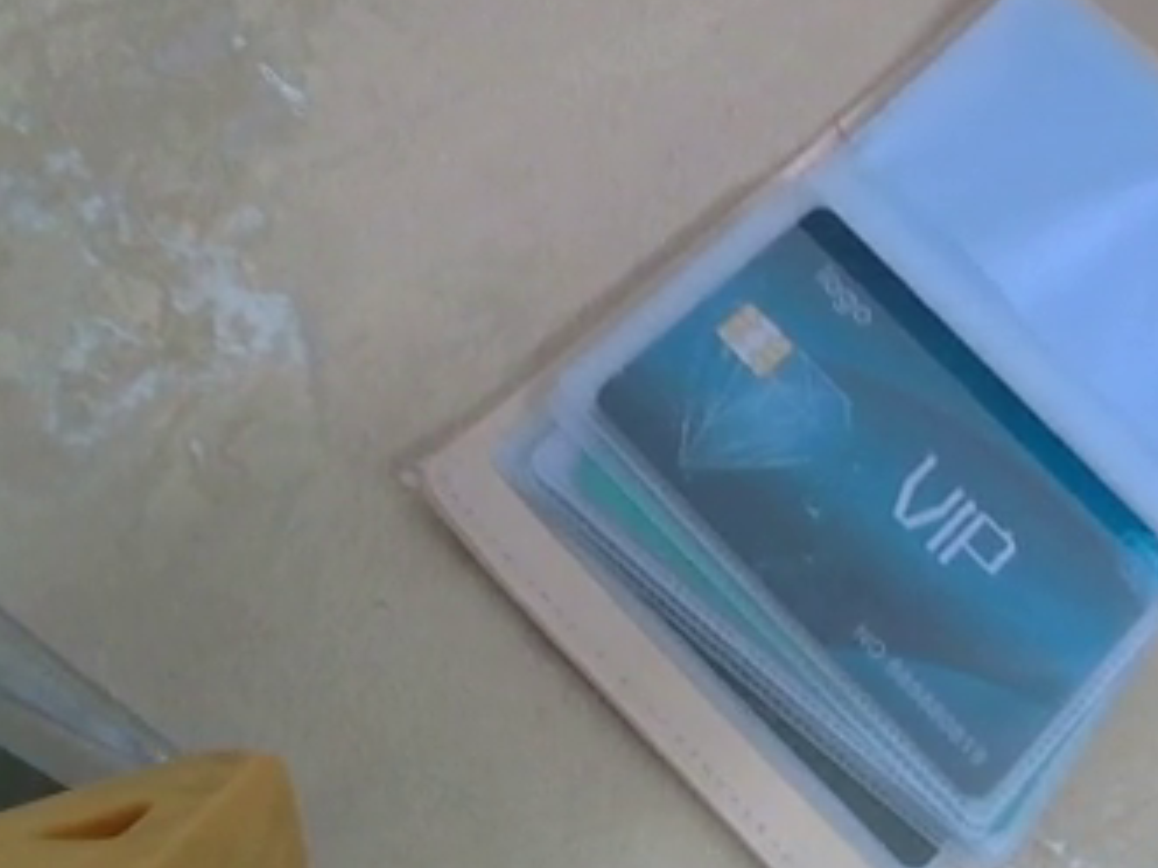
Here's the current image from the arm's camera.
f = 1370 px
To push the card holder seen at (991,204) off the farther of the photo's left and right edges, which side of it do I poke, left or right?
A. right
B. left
A.

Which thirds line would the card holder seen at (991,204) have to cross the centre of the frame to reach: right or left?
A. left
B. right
A.

